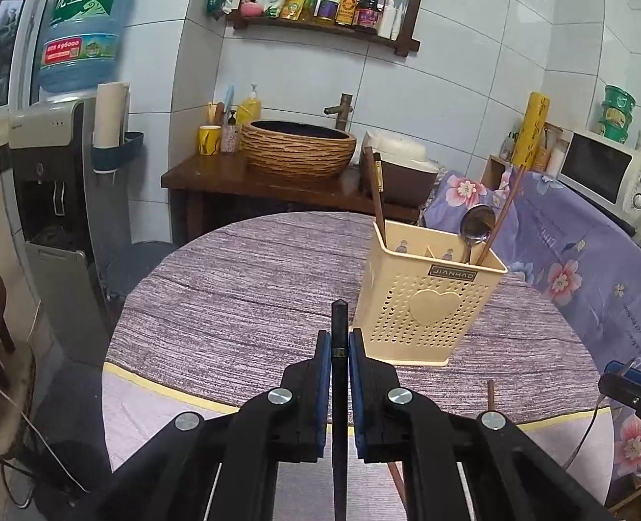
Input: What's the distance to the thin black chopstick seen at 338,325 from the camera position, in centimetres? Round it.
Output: Roughly 12 centimetres from the viewpoint.
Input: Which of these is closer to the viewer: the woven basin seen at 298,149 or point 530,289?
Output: The nearer one is point 530,289.
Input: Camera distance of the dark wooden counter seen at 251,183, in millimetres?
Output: 819 millimetres, roughly.
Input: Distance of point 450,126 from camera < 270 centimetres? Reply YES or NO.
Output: YES
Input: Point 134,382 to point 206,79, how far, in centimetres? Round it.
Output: About 108 centimetres.
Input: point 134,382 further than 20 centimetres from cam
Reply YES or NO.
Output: YES
